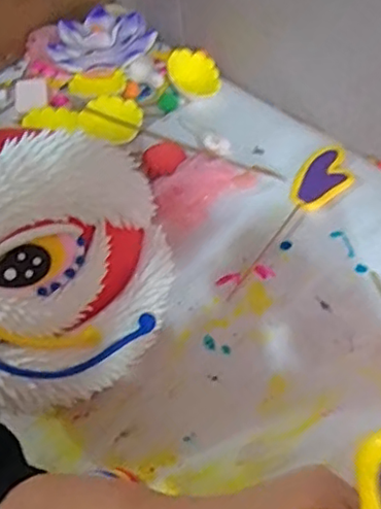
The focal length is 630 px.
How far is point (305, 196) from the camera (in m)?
0.516
